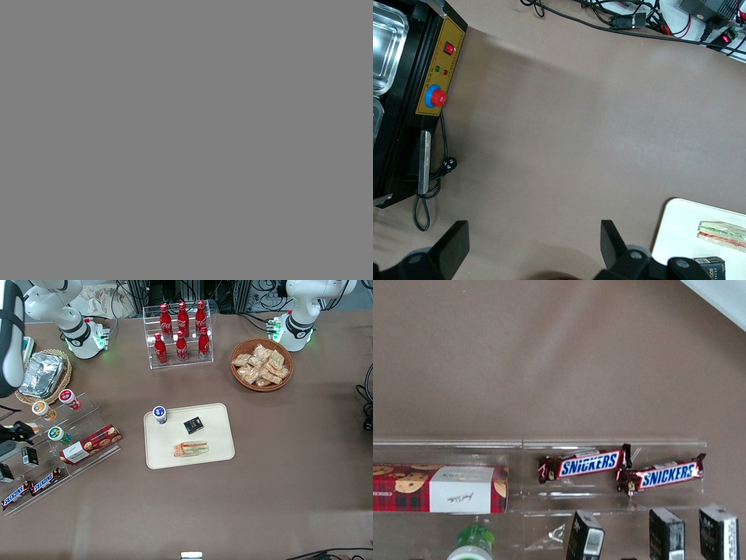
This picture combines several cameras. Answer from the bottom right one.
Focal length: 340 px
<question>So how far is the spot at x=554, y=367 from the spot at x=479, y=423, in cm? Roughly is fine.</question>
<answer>14 centimetres</answer>
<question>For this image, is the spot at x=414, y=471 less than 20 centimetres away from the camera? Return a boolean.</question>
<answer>False</answer>
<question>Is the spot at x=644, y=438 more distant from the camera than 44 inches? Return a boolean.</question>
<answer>False</answer>
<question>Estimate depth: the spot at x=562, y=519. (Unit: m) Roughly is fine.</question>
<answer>0.52 metres</answer>
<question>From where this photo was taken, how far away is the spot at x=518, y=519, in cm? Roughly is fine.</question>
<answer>51 centimetres</answer>
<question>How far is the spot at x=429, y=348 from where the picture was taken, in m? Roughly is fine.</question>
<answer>0.49 metres</answer>
